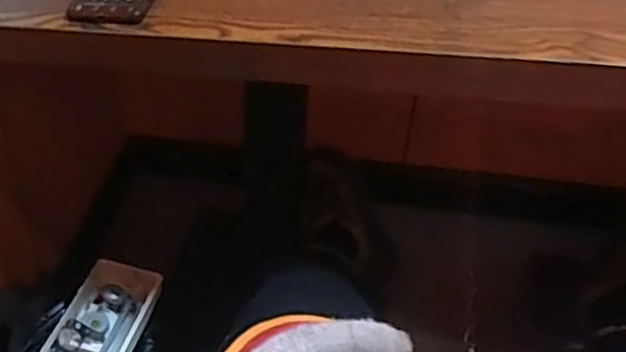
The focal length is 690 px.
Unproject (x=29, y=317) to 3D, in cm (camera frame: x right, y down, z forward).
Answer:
(-38.1, 19.3, 88.1)

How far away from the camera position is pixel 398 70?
1.311 metres

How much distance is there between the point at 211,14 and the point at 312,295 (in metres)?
0.341

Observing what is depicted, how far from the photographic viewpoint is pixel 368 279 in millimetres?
1161

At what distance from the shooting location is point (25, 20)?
0.605m

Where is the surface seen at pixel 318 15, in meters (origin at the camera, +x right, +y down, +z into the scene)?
(0.001, -0.138, 0.623)

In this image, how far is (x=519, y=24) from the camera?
621mm

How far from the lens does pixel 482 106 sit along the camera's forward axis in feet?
4.238

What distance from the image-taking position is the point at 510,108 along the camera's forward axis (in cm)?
126.1

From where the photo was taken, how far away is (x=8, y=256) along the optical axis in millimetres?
980

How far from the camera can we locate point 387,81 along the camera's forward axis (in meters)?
1.332

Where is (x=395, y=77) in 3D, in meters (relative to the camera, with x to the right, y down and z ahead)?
(0.136, -0.174, 1.317)

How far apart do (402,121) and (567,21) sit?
749 millimetres

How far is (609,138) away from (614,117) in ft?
0.132

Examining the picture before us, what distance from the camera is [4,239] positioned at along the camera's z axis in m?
0.962
